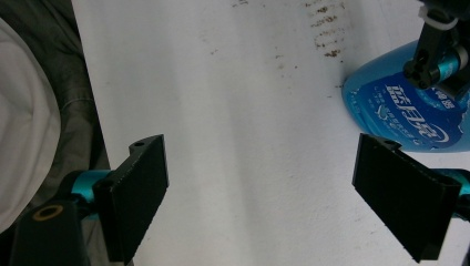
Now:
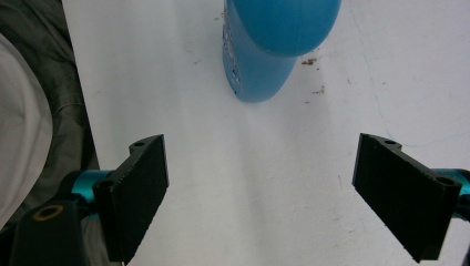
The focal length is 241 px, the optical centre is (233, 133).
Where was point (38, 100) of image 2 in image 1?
[45, 94]
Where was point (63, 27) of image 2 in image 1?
[70, 15]
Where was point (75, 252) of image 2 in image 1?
on the gripper
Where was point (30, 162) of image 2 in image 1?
[38, 159]
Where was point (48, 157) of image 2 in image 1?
[56, 154]
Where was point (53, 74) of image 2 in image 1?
[60, 67]
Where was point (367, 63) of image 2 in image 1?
hidden
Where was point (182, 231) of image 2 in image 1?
[197, 232]
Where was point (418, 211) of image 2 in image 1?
on the gripper
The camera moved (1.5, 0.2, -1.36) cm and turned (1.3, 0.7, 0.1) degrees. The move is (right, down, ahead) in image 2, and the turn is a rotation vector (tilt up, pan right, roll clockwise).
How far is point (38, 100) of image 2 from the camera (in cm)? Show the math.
Match in image 1: (45, 94)
Lens distortion: small
Without the rotation = (45, 94) rotated by (-1.3, -0.7, -0.1) degrees = (41, 100)
Disparity in x = 41 - 38 = 3 px, too small to triangulate
Depth by eye: about 28.1 cm
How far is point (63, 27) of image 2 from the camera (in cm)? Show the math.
Match in image 1: (70, 15)
Lens distortion: small
Without the rotation = (70, 15) rotated by (-1.3, -0.7, -0.1) degrees = (67, 21)
Disparity in y = 21 - 27 = -6 px, too small to triangulate
Depth by eye: about 29.2 cm
